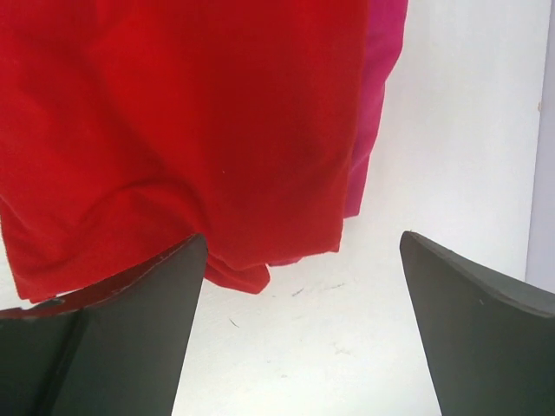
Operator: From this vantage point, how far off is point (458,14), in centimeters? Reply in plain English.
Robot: The z-distance from the camera to point (458,14) is 29.7 cm.
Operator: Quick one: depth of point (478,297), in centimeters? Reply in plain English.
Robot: The camera is separated from point (478,297) by 8.5 cm.
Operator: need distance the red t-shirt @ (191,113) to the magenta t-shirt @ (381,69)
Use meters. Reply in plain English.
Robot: The straight-line distance between the red t-shirt @ (191,113) and the magenta t-shirt @ (381,69) is 0.130 m.
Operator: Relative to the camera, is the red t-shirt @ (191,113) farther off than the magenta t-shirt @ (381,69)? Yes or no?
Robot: No
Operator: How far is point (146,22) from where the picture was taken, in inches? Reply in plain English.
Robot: In this image, the depth of point (146,22) is roughly 6.6 in.
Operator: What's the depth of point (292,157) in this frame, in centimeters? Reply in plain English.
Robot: From the viewpoint of this photo, point (292,157) is 20.7 cm away.
